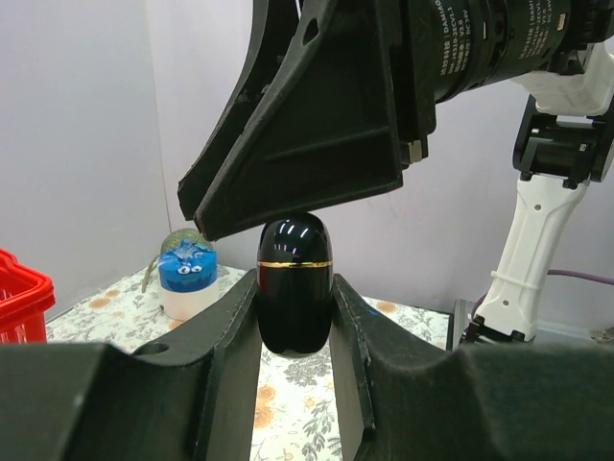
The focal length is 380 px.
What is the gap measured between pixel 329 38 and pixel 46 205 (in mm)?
765

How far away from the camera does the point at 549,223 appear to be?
1.406 feet

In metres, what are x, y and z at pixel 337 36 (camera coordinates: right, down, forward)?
(0.013, -0.068, 0.129)

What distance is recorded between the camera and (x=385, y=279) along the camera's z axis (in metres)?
0.837

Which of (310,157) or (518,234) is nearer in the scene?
(310,157)

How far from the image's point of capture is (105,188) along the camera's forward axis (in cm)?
82.4

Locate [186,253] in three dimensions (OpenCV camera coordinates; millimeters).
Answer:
(-222, 37, 739)

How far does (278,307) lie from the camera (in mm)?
102

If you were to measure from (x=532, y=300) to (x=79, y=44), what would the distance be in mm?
876

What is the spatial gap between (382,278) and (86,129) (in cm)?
69.8

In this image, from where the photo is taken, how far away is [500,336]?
0.460 metres

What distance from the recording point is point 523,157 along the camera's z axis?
43.5cm

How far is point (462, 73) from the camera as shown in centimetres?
17.1

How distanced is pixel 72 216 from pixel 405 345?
845 mm

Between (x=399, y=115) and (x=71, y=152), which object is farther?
(x=71, y=152)

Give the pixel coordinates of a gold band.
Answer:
(295,264)

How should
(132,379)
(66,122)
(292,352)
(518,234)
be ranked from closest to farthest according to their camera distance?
(132,379), (292,352), (518,234), (66,122)

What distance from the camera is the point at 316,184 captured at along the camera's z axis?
5.80 inches
